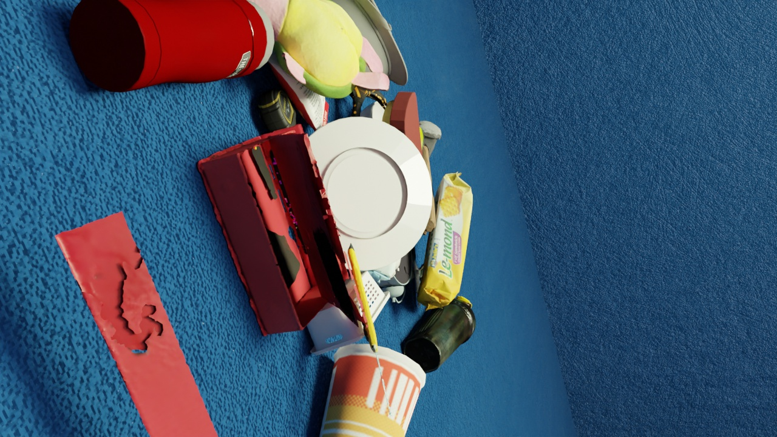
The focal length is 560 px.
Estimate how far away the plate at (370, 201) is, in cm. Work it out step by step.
Edge pixels: (368, 147), (368, 270)
Actual size across the view: about 16.6 cm
Apparent size = 270 - 147 = 123 px
Depth = focal length * actual size / apparent size = 560 * 16.6 / 123 = 75.6 cm
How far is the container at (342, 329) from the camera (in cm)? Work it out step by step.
Edge pixels: (378, 284), (313, 354)
Actual size across the view: about 12.6 cm
Apparent size = sqrt((378 - 313)^2 + (354 - 284)^2) = 96 px
Depth = focal length * actual size / apparent size = 560 * 12.6 / 96 = 73.5 cm
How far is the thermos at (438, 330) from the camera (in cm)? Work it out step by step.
Edge pixels: (411, 359), (470, 303)
Actual size across the view: about 15.6 cm
Apparent size = sqrt((470 - 411)^2 + (359 - 303)^2) = 81 px
Depth = focal length * actual size / apparent size = 560 * 15.6 / 81 = 107.9 cm
